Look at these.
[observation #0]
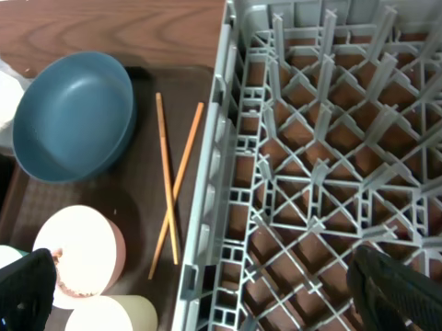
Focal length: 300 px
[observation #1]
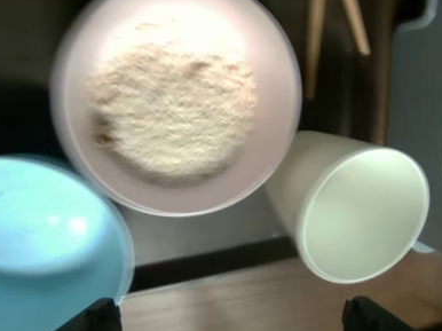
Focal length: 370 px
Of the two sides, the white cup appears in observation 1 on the right.
